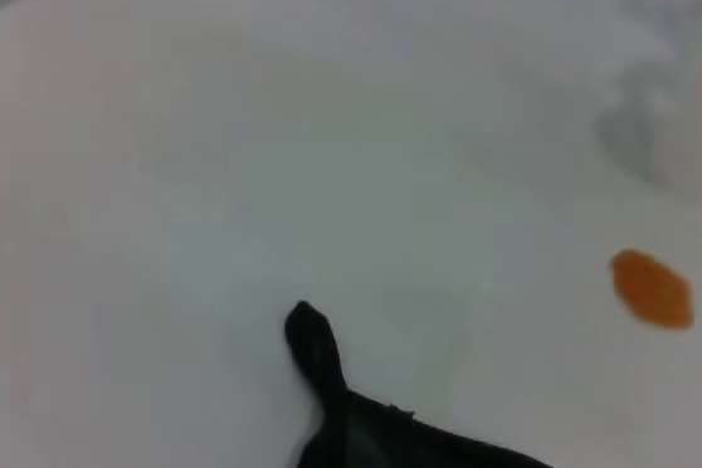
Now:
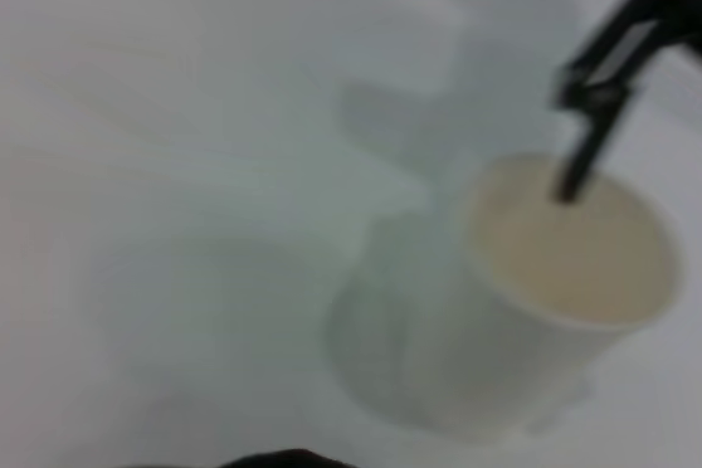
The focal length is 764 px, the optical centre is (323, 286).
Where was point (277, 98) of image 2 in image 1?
[572, 5]
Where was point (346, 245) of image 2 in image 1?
[617, 92]
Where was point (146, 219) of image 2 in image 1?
[489, 55]
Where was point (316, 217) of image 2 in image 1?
[597, 73]
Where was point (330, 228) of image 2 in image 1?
[606, 81]
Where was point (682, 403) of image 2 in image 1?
out of view
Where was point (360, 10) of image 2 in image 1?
out of view
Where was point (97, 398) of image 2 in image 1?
[465, 133]
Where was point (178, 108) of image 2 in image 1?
[506, 1]
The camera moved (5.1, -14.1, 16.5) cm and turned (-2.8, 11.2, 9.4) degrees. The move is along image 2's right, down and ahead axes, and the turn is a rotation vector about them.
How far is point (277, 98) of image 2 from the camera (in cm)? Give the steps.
In image 1: (572, 5)
Lens distortion: small
Without the rotation = (572, 5) rotated by (2.8, -11.2, -9.4) degrees = (368, -51)
Shift in y = -51 − 98 = -149 px
Pixels from centre = -51 − 286 = -337 px
Depth = (focal length × move down − pixels from centre × move ahead) / shift = (764 × (-14.1) − (-337) × 16.5) / (-149) = (-10772.4 − (-5560.5)) / (-149) = -5211.9 / (-149) = 35.0 cm
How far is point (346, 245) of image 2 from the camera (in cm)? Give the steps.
In image 1: (617, 92)
Lens distortion: small
Without the rotation = (617, 92) rotated by (2.8, -11.2, -9.4) degrees = (423, 30)
Shift in y = 30 − 245 = -215 px
Pixels from centre = 30 − 286 = -256 px
Depth = (focal length × move down − pixels from centre × move ahead) / shift = (764 × (-14.1) − (-256) × 16.5) / (-215) = (-10772.4 − (-4224)) / (-215) = -6548.4 / (-215) = 30.5 cm
